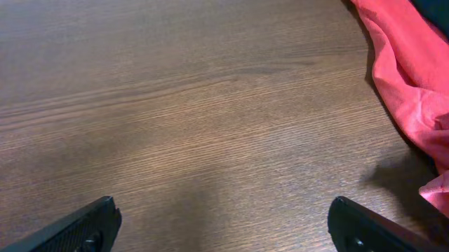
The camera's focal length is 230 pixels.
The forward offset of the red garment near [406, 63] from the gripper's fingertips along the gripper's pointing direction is 0.184 m.
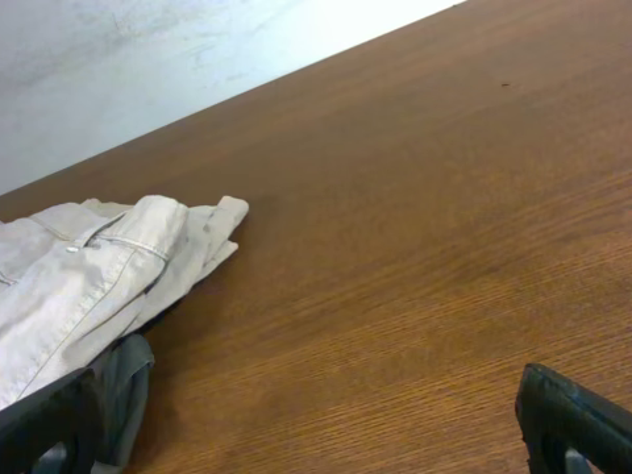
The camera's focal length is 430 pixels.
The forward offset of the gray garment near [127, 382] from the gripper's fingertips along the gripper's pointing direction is 0.127 m.
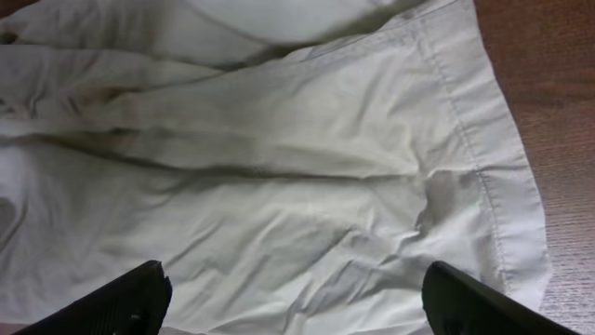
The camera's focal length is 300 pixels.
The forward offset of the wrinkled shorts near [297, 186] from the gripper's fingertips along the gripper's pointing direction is 0.139 m.
